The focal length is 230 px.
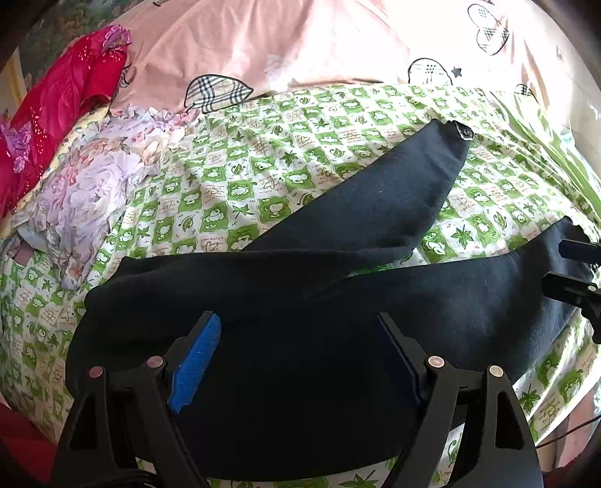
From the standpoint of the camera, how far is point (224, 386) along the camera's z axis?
146mm

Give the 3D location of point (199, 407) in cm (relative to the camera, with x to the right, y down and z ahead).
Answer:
(-7.4, 12.1, 13.8)

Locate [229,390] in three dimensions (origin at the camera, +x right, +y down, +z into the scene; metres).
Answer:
(-0.049, 0.103, 0.144)

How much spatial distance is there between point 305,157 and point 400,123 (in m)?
0.223

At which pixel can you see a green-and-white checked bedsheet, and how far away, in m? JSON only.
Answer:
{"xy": [225, 180], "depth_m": 0.320}

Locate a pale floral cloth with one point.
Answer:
[94,180]

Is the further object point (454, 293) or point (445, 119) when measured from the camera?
point (445, 119)

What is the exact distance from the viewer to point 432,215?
0.730ft

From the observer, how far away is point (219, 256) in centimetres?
18.0

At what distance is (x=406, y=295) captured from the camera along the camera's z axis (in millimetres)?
168

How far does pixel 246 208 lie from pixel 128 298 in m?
0.175

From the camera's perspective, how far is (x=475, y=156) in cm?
29.5

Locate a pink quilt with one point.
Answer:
[282, 41]

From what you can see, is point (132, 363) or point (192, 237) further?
point (192, 237)

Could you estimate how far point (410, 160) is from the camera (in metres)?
0.264

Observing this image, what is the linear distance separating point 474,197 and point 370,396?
282 mm

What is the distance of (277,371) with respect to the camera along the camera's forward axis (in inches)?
5.84

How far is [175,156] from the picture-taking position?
388mm

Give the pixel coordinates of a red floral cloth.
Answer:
[60, 105]

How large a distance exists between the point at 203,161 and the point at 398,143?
340mm

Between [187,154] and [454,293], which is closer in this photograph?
[454,293]
